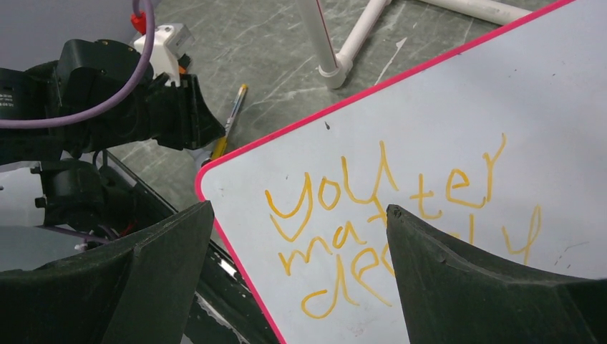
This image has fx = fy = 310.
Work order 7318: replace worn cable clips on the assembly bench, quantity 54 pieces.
- Quick one: depth of the spot at (593,155)? Reply in plain English.
- Close to 28.5 centimetres.
- The spot at (537,107) and the whiteboard near (465,107): distance? Reply in plain English.
- 6.4 centimetres or so.
- Please verify whether the lens is less than 63 centimetres from the whiteboard near (465,107). (yes/no)
- yes
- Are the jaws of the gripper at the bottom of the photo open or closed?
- Open
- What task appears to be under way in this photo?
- Handwriting words with a marker or pen
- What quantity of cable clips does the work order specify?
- 54 pieces
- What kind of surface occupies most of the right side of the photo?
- A white board or tabletop with a pink edge
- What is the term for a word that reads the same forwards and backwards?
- Such a word is called a palindrome.
